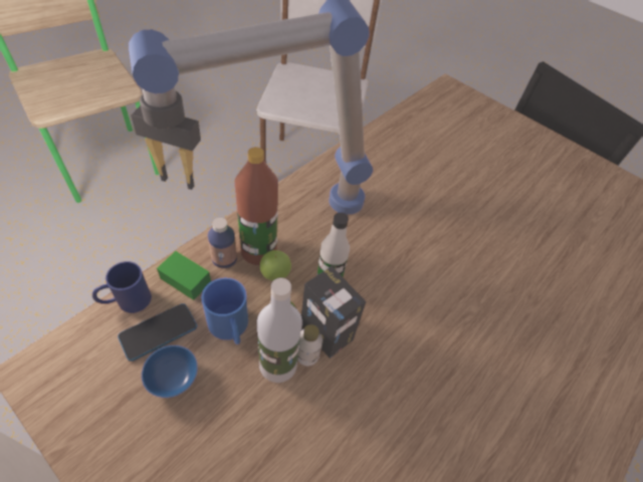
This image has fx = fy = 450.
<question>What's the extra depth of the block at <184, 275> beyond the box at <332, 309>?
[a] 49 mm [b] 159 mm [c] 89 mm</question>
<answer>[b] 159 mm</answer>
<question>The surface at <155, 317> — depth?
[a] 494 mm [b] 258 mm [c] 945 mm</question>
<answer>[c] 945 mm</answer>
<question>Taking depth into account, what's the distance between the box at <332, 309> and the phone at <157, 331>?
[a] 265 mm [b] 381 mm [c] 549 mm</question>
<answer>[b] 381 mm</answer>
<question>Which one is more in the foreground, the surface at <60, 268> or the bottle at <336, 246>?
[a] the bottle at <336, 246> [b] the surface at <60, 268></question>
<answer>[a] the bottle at <336, 246></answer>
